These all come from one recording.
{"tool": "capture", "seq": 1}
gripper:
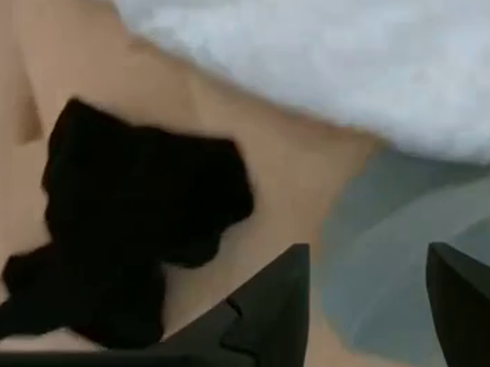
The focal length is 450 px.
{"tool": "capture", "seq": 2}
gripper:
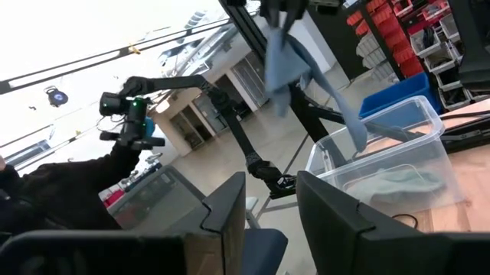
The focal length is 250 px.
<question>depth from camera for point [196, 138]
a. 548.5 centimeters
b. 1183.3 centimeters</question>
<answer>a</answer>
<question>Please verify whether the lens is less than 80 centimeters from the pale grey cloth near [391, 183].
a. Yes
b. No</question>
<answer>a</answer>
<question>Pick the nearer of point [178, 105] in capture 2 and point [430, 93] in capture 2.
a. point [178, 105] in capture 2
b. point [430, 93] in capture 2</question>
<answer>b</answer>
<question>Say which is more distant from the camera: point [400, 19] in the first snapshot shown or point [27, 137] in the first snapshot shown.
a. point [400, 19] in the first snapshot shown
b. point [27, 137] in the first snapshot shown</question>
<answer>b</answer>
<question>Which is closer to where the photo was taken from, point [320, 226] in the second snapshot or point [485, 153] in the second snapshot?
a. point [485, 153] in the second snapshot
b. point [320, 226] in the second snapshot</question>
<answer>b</answer>
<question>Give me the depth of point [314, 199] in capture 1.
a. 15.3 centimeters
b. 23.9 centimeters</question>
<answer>b</answer>
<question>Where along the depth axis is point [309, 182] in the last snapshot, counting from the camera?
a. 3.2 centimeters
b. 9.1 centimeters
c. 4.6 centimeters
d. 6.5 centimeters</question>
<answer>b</answer>
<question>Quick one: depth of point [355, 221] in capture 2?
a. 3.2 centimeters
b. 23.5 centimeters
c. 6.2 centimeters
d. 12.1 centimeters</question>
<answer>c</answer>
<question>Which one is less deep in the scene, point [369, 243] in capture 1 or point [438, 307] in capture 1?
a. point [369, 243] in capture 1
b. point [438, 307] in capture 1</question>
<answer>b</answer>
